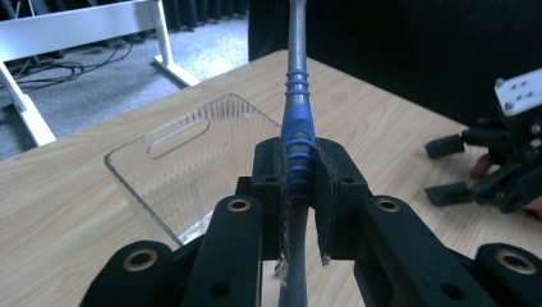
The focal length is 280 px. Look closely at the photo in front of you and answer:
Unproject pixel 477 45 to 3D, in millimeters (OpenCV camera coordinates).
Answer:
(710, -373, 947)

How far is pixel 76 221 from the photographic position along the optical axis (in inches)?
10.45

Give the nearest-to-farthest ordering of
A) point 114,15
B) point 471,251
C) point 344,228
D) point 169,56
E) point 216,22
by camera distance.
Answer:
point 344,228 < point 471,251 < point 114,15 < point 169,56 < point 216,22

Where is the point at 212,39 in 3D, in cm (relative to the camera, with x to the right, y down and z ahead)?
(-43.4, -85.6, 206.5)

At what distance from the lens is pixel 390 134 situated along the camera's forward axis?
0.399 m

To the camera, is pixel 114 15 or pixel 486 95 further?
pixel 114 15

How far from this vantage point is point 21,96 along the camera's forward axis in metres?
1.244

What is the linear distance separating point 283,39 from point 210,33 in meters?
0.973

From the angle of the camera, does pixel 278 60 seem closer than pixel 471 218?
No

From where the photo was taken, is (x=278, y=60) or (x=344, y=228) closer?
(x=344, y=228)

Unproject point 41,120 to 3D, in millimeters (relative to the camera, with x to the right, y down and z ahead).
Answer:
(-1027, -147, 1231)

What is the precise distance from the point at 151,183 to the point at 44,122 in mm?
1380

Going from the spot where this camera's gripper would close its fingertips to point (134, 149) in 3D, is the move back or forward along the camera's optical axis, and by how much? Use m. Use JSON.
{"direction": "forward", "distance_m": 0.072}

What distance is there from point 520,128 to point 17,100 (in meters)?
1.702

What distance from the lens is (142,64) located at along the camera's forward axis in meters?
1.729

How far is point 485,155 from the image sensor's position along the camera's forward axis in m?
0.342

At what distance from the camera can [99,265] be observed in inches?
9.32

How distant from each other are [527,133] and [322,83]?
0.296 metres

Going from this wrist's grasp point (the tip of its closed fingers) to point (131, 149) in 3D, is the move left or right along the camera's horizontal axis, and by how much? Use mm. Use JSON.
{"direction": "left", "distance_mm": 101}

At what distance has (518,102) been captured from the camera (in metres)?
0.241

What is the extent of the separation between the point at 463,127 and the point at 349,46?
100.5cm

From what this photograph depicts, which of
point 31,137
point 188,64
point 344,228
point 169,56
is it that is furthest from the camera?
point 188,64

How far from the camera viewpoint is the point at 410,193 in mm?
320

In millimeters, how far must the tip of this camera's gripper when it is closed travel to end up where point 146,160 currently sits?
128

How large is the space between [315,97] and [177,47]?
174.5 cm

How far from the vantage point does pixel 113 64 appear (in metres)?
1.701

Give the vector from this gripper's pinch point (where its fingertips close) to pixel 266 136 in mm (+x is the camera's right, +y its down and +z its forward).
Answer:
(-14, -17, 120)
